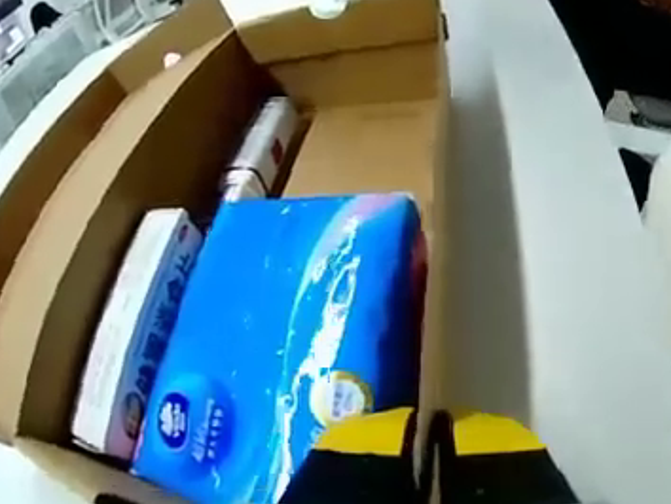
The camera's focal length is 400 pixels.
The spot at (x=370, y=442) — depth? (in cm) 9.3 centimeters
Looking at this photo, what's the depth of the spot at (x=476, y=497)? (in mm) 64 millimeters
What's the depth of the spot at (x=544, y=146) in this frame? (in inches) 9.3 inches
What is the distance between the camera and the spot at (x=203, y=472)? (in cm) 11.7 centimeters
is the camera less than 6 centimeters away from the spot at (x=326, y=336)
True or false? False
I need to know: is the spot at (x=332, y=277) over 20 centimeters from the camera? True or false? False
